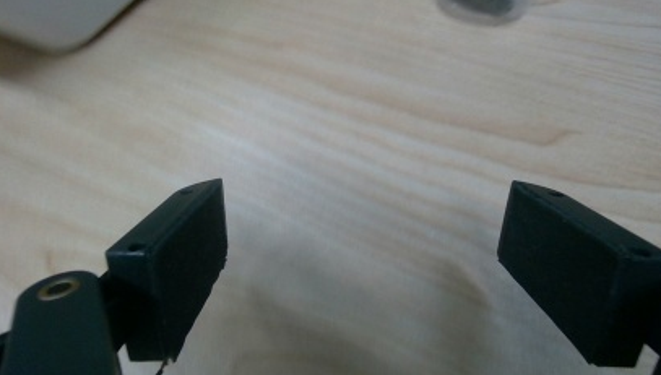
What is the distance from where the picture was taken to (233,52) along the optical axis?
0.566 feet

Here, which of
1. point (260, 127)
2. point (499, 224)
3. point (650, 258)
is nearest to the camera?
point (650, 258)

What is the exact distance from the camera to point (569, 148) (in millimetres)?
137

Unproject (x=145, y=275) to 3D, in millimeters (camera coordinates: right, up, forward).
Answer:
(-33, -16, 63)

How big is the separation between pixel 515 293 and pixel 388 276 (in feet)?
0.127

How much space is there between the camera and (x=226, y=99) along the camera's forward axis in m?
0.155

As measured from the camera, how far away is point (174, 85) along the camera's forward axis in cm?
16.1

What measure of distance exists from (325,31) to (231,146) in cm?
8.3

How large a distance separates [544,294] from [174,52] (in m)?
0.182

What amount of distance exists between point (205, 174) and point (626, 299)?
4.96 inches

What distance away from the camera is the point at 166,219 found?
0.238ft

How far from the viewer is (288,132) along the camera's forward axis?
14.5 cm

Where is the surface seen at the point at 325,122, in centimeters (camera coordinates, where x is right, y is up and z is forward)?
(-0.2, 2.7, 14.7)

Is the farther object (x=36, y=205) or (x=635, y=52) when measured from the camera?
(x=635, y=52)

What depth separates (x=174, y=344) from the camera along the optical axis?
0.228ft

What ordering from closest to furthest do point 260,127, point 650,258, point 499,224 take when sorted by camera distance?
point 650,258
point 499,224
point 260,127

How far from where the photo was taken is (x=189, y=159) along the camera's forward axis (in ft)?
0.455

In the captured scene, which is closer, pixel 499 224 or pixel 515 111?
pixel 499 224

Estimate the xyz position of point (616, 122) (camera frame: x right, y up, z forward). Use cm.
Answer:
(11.7, 2.7, 14.4)

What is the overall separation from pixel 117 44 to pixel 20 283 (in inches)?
4.84

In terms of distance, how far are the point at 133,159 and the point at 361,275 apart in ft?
0.328

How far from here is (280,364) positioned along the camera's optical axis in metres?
0.100

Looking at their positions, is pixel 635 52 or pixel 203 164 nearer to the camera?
pixel 203 164
